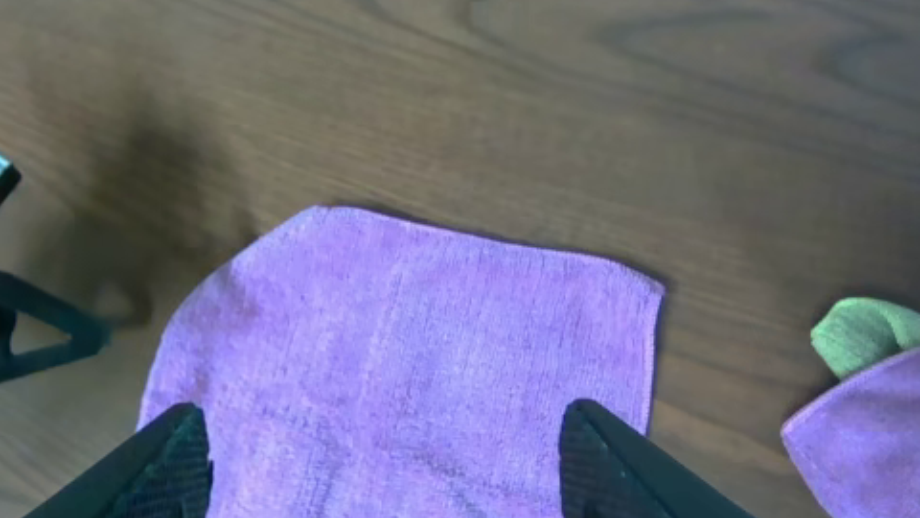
The gap from the gripper tips to the purple cloth at (388,348) is around 29 centimetres.
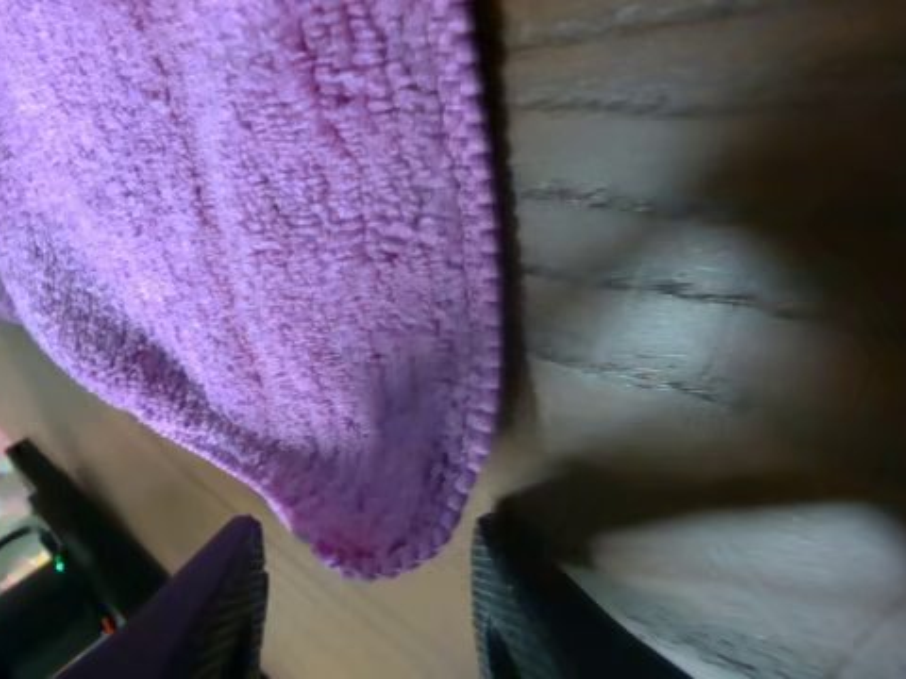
The gap from the gripper tips to the purple cloth at (195,166) is around 7 centimetres.
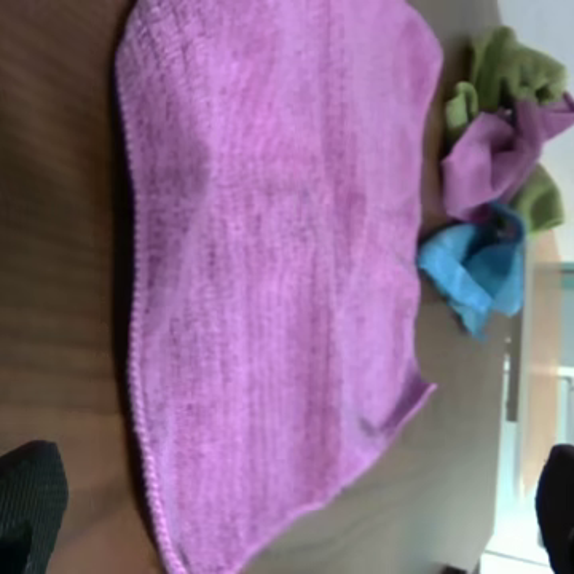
The gap from the gripper tips to the blue cloth at (469,286) is around 38 centimetres.
